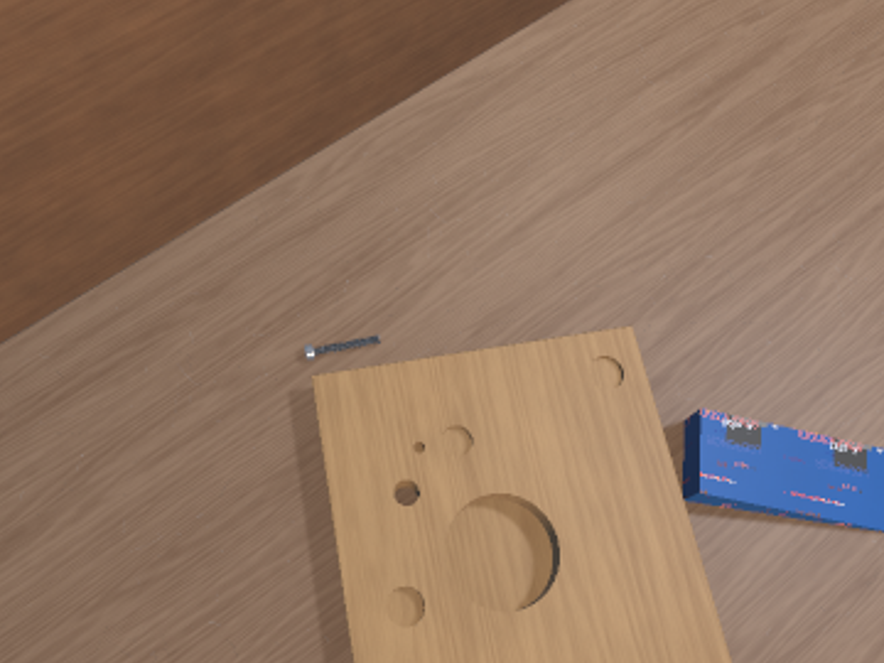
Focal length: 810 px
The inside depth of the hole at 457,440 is 4 millimeters.
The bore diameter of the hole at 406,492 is 12 millimeters.
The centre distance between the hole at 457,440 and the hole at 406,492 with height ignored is 34 millimeters.
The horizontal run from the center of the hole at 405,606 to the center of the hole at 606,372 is 147 millimeters.
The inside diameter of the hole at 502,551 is 52 millimeters.
